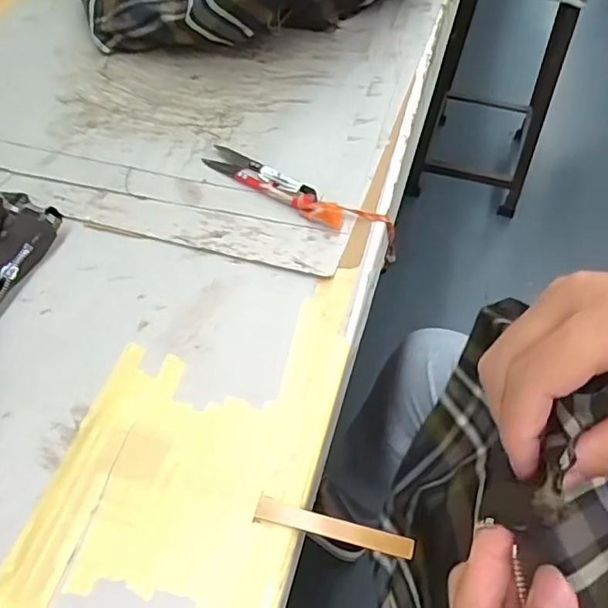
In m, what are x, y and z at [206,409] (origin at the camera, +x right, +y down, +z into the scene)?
(-0.056, 0.061, 0.322)

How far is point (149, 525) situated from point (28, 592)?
6.2 cm

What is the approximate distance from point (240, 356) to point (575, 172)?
1.853 meters

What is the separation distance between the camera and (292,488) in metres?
0.295

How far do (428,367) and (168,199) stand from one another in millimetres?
340

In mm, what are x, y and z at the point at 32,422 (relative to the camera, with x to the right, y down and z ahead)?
(-158, 69, 324)

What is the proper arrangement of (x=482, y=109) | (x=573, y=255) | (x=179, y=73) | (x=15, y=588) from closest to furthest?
(x=15, y=588) → (x=179, y=73) → (x=482, y=109) → (x=573, y=255)

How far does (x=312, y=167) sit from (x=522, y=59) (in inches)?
44.52

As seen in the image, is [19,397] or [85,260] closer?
[19,397]

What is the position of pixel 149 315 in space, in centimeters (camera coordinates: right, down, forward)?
(-10.0, 0.8, 36.3)

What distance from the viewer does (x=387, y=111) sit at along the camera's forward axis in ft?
1.535

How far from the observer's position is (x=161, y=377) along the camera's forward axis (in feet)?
1.096

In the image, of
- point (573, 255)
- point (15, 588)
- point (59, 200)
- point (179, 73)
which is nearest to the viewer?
point (15, 588)

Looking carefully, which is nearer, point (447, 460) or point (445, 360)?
point (447, 460)

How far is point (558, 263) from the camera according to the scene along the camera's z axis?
2.033 m

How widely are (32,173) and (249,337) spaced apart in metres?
0.239

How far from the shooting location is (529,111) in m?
1.449

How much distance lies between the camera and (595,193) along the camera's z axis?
75.63 inches

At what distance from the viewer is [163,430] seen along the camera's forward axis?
1.032ft

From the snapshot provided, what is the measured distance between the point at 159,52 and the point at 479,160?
4.196 ft

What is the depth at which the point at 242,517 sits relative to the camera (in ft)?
0.944

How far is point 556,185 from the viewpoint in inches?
74.39

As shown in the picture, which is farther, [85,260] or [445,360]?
[445,360]
